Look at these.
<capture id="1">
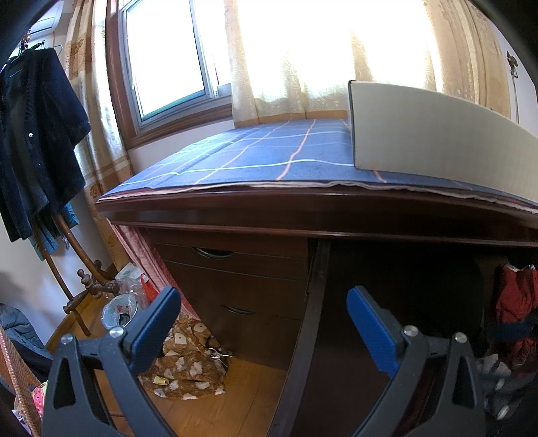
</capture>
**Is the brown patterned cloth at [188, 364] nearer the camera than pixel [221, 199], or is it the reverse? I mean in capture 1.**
pixel [221, 199]

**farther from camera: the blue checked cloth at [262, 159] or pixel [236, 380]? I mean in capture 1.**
pixel [236, 380]

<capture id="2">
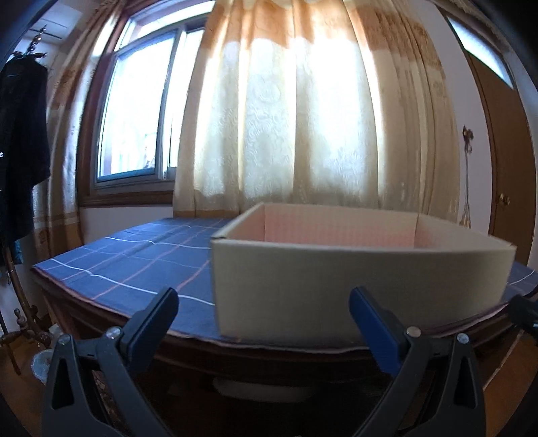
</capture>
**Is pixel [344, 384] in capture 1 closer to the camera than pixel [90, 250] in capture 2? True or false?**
true

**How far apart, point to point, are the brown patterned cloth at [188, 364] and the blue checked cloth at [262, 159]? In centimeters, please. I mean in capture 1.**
72.4

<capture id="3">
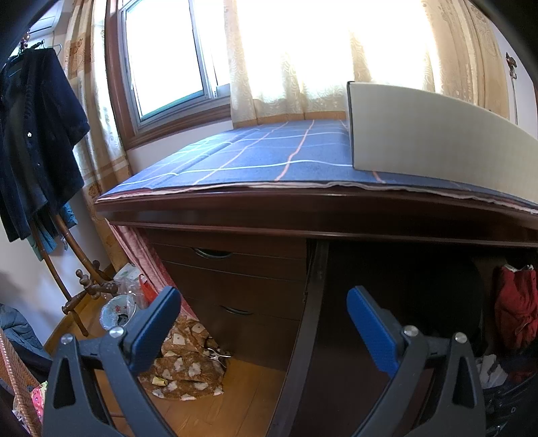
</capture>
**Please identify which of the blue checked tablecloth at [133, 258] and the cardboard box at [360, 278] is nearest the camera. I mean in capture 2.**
cardboard box

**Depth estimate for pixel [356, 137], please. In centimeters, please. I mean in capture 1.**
16.0

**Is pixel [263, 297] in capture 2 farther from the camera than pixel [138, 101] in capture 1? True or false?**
false

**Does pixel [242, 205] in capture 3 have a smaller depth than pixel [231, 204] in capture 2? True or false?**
true

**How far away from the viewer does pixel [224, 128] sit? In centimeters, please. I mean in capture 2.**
62.4

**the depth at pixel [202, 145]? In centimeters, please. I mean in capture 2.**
66.2

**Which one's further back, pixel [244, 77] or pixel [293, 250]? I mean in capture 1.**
pixel [244, 77]

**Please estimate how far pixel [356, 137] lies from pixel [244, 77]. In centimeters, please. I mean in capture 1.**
62.2

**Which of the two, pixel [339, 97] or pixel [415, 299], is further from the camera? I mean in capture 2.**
pixel [339, 97]

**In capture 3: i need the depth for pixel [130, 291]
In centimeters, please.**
84.0

